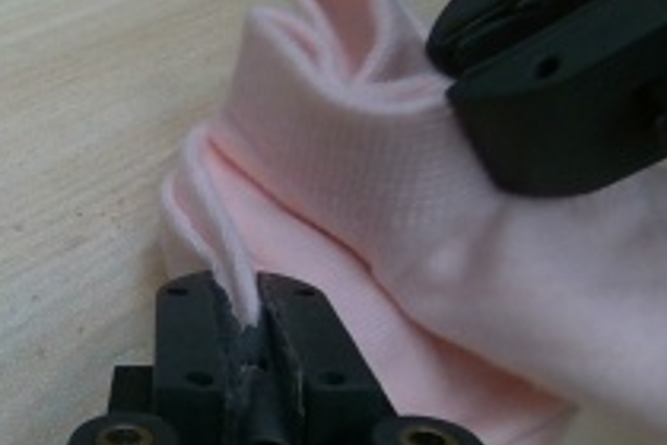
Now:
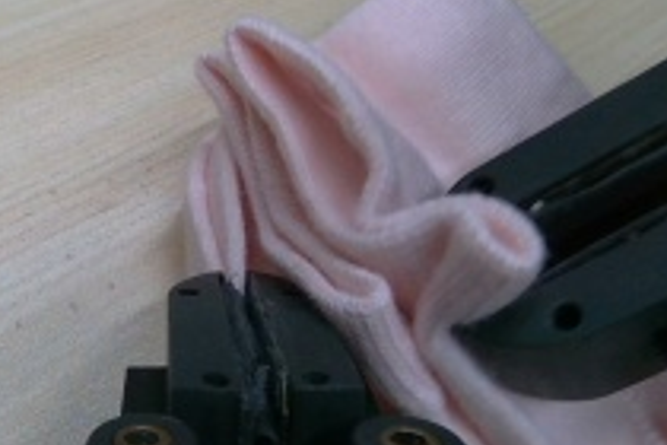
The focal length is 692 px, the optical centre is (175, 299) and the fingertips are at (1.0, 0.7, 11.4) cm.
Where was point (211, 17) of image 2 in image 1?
[185, 37]
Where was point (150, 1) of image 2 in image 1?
[123, 20]
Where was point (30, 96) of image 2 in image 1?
out of view
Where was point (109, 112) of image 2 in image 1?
[78, 140]
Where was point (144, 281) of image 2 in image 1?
[116, 322]
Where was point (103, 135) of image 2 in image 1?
[71, 165]
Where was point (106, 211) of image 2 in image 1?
[75, 247]
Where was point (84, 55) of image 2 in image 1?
[53, 78]
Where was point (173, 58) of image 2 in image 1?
[146, 81]
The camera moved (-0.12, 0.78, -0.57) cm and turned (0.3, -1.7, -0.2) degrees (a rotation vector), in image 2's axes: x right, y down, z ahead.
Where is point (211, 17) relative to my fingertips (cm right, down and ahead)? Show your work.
Same point in image 1: (185, 37)
Lens distortion: small
Without the rotation = (185, 37) rotated by (-0.3, 1.7, 0.2) degrees = (206, 41)
Disparity in y = 41 − 17 = 24 px
Pixels from centre = 41 − 299 = -258 px
Depth = (focal length × move down − pixels from centre × move ahead) ÷ disparity = (692 × 0.78 − (-258) × (-0.57)) ÷ 24 = (539.76 − 147.06) ÷ 24 = 392.7 ÷ 24 = 16.4 cm
Right of the camera = (x − centre x) × depth ÷ focal length = (211 − 175) × 16.4 ÷ 692 = 0.9 cm
Down from the camera = (y − centre y) × depth ÷ focal length = (17 − 299) × 16.4 ÷ 692 = -6.7 cm
Offset = (right, down, depth) − fingertips = (0.9, -6.7, 16.4) − (1.0, 0.7, 11.4) = (-0.1, -7.4, 5.0) cm
Between the fingers? no
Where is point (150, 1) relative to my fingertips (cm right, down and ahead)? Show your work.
Same point in image 1: (123, 20)
Lens distortion: small
Without the rotation = (123, 20) rotated by (-0.3, 1.7, 0.2) degrees = (145, 25)
Disparity in y = 25 − 1 = 24 px
Pixels from centre = 25 − 299 = -274 px
Depth = (focal length × move down − pixels from centre × move ahead) ÷ disparity = (692 × 0.78 − (-274) × (-0.57)) ÷ 24 = (539.76 − 156.18) ÷ 24 = 383.58 ÷ 24 = 16.0 cm
Right of the camera = (x − centre x) × depth ÷ focal length = (150 − 175) × 16.0 ÷ 692 = -0.6 cm
Down from the camera = (y − centre y) × depth ÷ focal length = (1 − 299) × 16.0 ÷ 692 = -6.9 cm
Offset = (right, down, depth) − fingertips = (-0.6, -6.9, 16.0) − (1.0, 0.7, 11.4) = (-1.6, -7.6, 4.6) cm
Between the fingers? no
